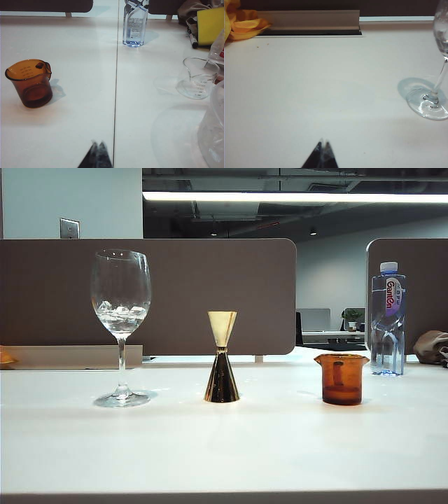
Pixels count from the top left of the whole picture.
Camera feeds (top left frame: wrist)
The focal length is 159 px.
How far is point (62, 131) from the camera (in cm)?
23.2
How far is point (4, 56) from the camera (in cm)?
39.9
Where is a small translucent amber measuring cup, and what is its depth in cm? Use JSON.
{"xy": [30, 82], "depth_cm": 23.3}
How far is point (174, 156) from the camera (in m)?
0.20
